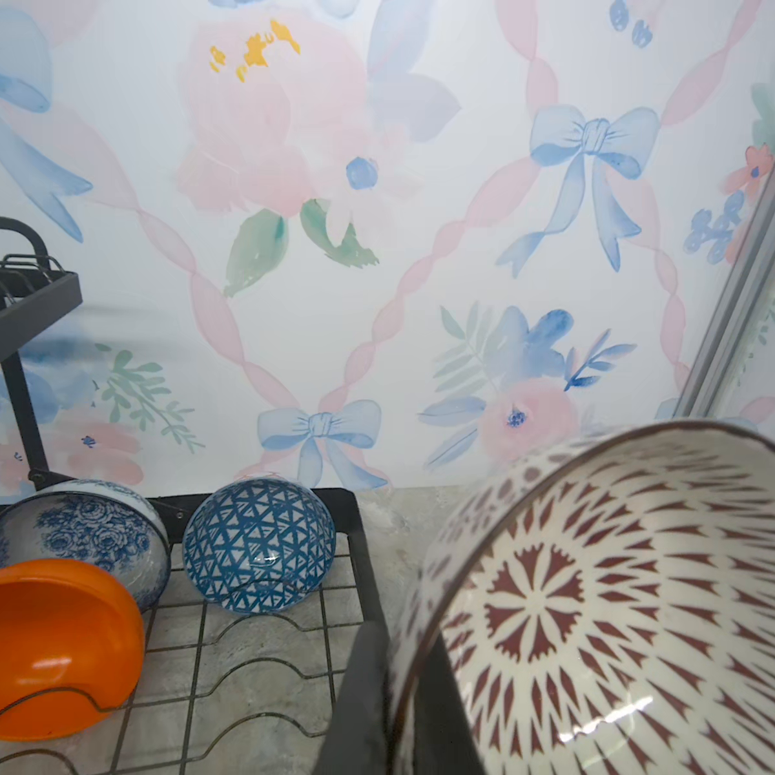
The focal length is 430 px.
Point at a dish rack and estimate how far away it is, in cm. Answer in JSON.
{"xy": [230, 706], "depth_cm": 30.2}
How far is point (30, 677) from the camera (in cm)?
27.1
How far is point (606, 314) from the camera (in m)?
0.536
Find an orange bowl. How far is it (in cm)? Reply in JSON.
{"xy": [40, 628], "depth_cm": 27.3}
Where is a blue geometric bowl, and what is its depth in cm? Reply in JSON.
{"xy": [259, 534], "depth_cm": 39.2}
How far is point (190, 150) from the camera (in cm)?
38.0
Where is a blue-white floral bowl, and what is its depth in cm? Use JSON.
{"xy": [88, 520], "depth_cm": 34.8}
